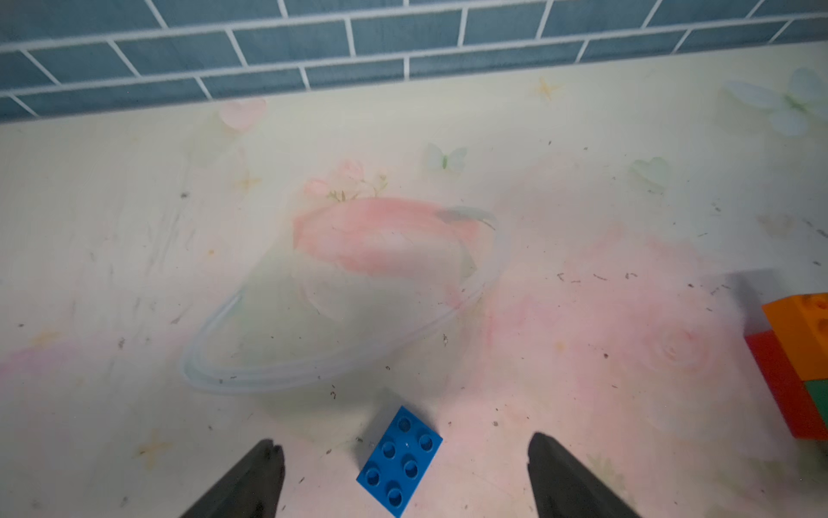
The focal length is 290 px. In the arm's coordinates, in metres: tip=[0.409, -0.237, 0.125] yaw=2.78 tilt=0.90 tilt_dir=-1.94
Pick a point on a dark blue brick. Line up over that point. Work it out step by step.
Dark blue brick: at (315, 40)
Going straight down, the gripper lands at: (404, 432)
Gap right in the picture ~ -0.094 m
Gap up in the picture ~ 0.353 m
Picture right, in the arm's axes = (cos(yaw), sin(yaw)) = (cos(2.78), sin(2.78)) = (-0.935, 0.354)
Picture up, in the arm's axes = (-sin(yaw), cos(yaw)) = (-0.354, -0.935)
Move = gap right * picture right + gap up * picture up = -0.094 * (-0.935, 0.354) + 0.353 * (-0.354, -0.935) = (-0.037, -0.363) m
Target = tip + move = (0.409, -0.237) + (-0.037, -0.363) = (0.372, -0.600) m
Length of the move = sqrt((-0.037)**2 + (-0.363)**2) = 0.365 m
Lined up already (within 0.02 m)? 0.365 >= 0.02, so no
